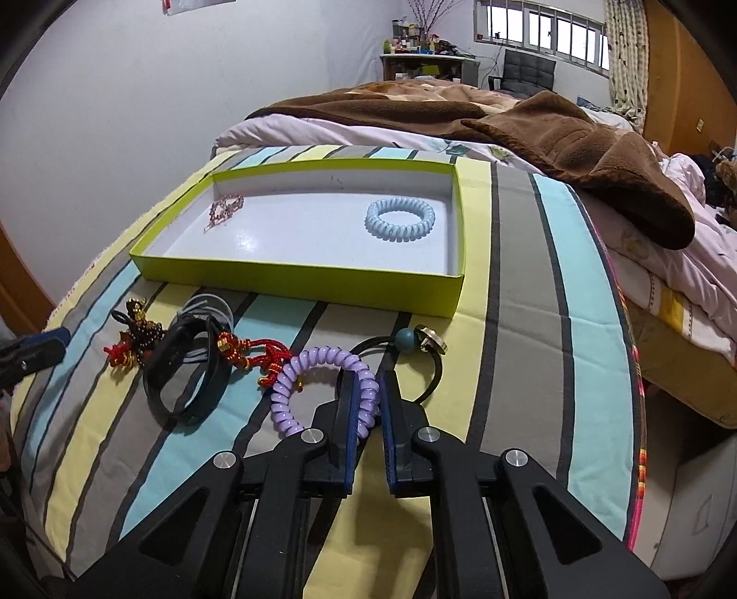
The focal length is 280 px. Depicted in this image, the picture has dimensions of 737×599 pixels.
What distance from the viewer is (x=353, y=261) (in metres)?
0.195

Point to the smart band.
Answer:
(184,369)

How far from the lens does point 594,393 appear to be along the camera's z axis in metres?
0.115

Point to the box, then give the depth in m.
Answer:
(300,277), 0.159 m

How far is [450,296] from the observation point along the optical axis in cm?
14.6

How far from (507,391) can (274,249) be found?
19.0 centimetres

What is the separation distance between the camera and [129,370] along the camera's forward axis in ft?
0.490

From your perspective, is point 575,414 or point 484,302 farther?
point 484,302

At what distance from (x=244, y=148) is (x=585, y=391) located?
32.11 inches

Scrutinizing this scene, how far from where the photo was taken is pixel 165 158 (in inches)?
35.97

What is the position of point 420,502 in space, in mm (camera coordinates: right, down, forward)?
(23, 82, 100)

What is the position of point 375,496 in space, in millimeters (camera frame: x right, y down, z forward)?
(4, 80, 103)

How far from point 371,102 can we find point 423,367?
2.420ft

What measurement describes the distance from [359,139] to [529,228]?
0.426 m

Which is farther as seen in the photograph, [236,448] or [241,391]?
[241,391]

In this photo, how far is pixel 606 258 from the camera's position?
0.567 ft

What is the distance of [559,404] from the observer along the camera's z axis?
0.117 meters

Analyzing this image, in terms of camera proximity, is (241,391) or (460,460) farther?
(241,391)

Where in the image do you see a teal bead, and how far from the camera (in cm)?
(406,337), 14.2 cm

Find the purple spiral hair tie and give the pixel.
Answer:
(318, 383)

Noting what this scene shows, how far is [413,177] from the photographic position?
240 millimetres
